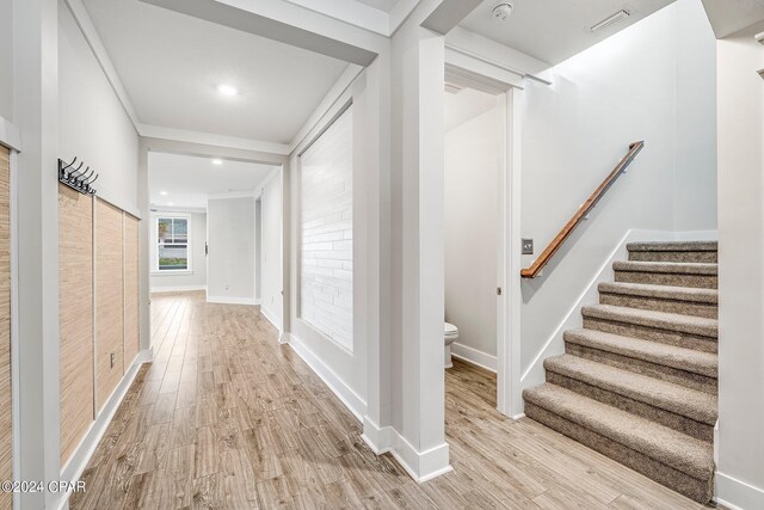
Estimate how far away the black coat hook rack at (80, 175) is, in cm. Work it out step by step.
Edge pixels: (57, 160), (97, 180)
True size ≈ 23.0 cm
Size in the image = sqrt((97 - 57)^2 + (180 - 160)^2) = 45 px
Focal length ≈ 330 px
Distance = focal length * true size / size in the image = 330 * 23.0 / 45 = 168.7 cm
